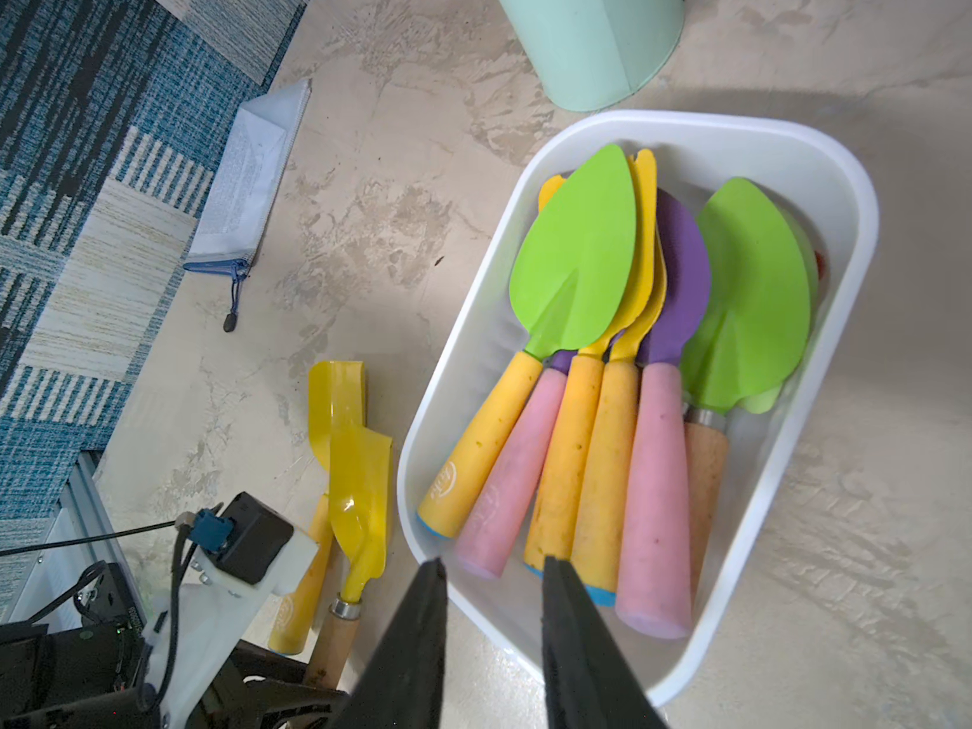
- Do the jaws appear to the right of the mint-green cup located at (x=597, y=21)? Return JSON.
- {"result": false}
- In which horizontal direction in the image should the gripper be moved to increase its clearance from the white storage box located at (x=708, y=148)? Return JSON.
- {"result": "left"}
- Say whether the mint-green cup located at (x=597, y=21) appears up or down from the white storage box located at (x=708, y=148) in the image. Return JSON.
- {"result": "up"}
